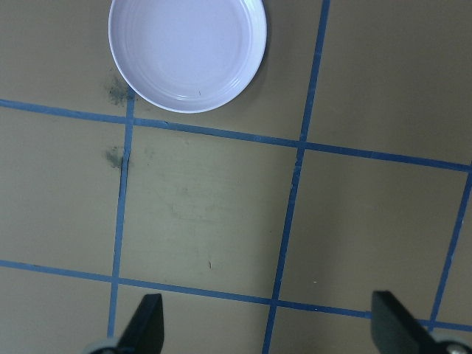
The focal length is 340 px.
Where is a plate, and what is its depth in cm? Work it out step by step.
Pixel: (189, 54)
Edge pixels: (113, 56), (262, 56)
Size in the image = 262 - 113 = 149 px
True size: about 18.9 cm
Depth = focal length * true size / size in the image = 340 * 18.9 / 149 = 43.1 cm
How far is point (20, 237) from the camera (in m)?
0.504
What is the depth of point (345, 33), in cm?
44.7
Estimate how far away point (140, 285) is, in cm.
51.2
